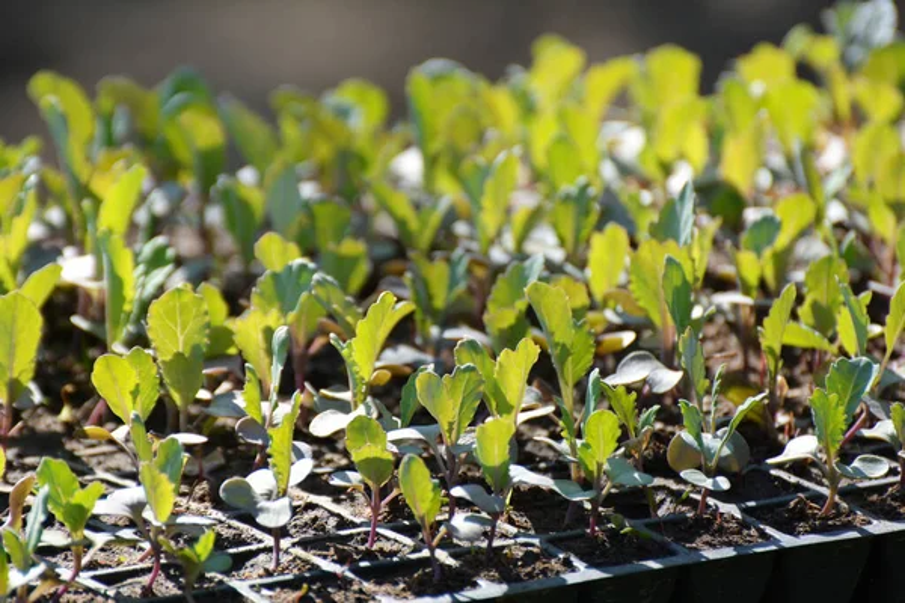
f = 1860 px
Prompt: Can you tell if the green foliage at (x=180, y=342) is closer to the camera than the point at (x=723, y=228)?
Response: yes

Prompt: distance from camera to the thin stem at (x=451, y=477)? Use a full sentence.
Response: The scene depth at the thin stem at (x=451, y=477) is 55.5 centimetres.

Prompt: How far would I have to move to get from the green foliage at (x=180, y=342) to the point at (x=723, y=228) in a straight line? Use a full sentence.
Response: The green foliage at (x=180, y=342) and the point at (x=723, y=228) are 25.5 centimetres apart.

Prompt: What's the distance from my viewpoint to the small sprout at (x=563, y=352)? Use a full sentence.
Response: The range from the camera to the small sprout at (x=563, y=352) is 57.2 centimetres.

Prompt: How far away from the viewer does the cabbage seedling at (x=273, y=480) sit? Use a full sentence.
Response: The distance from the camera to the cabbage seedling at (x=273, y=480) is 53.4 centimetres.

